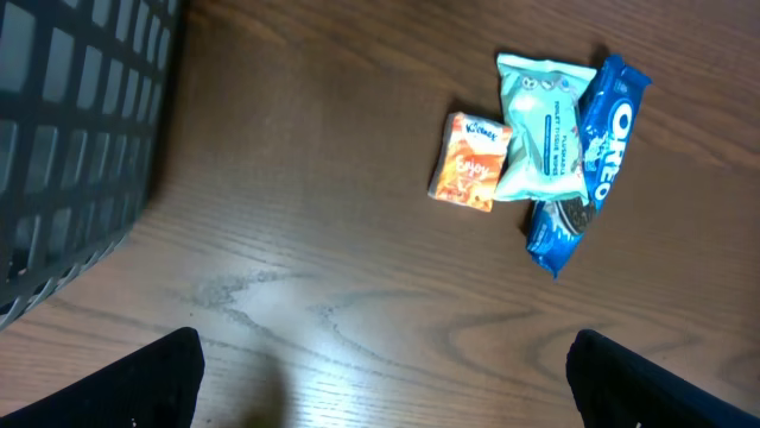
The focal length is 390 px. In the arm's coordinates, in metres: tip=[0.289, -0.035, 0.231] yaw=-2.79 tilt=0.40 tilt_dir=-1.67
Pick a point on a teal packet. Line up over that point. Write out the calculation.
Teal packet: pixel (544, 85)
Spot straight below the gripper: (331, 226)
Error right in the image ≈ 0.169 m
Error up in the image ≈ 0.118 m
Image right, in the arm's axes = (cos(yaw), sin(yaw)) = (cos(-2.79), sin(-2.79)) = (-0.939, -0.344)
Image up, in the arm's axes = (-sin(yaw), cos(yaw)) = (0.344, -0.939)
Move = error right × image right + error up × image up = 0.169 × (-0.939, -0.344) + 0.118 × (0.344, -0.939) = (-0.118, -0.169) m
Goal = tip + move = (0.289, -0.035) + (-0.118, -0.169) = (0.171, -0.204) m
Distance to move = √((-0.118)² + (-0.169)²) = 0.206 m
Already lined up (within 0.02 m)? 0.206 ≥ 0.02, so no
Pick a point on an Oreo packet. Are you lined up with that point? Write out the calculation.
Oreo packet: pixel (610, 102)
Spot straight below the gripper: (331, 226)
Error right in the image ≈ 0.233 m
Error up in the image ≈ 0.107 m
Image right, in the arm's axes = (cos(yaw), sin(yaw)) = (cos(-2.79), sin(-2.79)) = (-0.939, -0.344)
Image up, in the arm's axes = (-sin(yaw), cos(yaw)) = (0.344, -0.939)
Move = error right × image right + error up × image up = 0.233 × (-0.939, -0.344) + 0.107 × (0.344, -0.939) = (-0.182, -0.181) m
Goal = tip + move = (0.289, -0.035) + (-0.182, -0.181) = (0.107, -0.216) m
Distance to move = √((-0.182)² + (-0.181)²) = 0.257 m
Lined up (within 0.02 m)? 0.257 ≥ 0.02, so no
